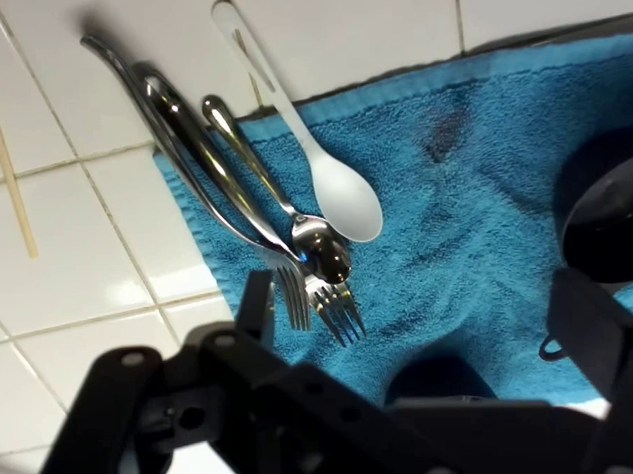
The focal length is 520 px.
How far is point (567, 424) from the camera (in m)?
0.090
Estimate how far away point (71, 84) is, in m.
0.276
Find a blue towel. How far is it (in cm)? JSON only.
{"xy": [458, 133], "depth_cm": 28.3}
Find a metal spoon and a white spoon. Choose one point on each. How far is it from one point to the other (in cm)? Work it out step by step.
Metal spoon: pixel (321, 247), depth ≈ 31.9 cm
White spoon: pixel (342, 189), depth ≈ 29.8 cm
Gap in the image plane ≈ 3.7 cm
Depth gap = 31.9 - 29.8 = 2.1 cm
Distance = sqrt(gap in the image plane^2 + depth gap^2) = sqrt(3.7^2 + 2.1^2) = 4.3 cm
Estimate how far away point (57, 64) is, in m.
0.271
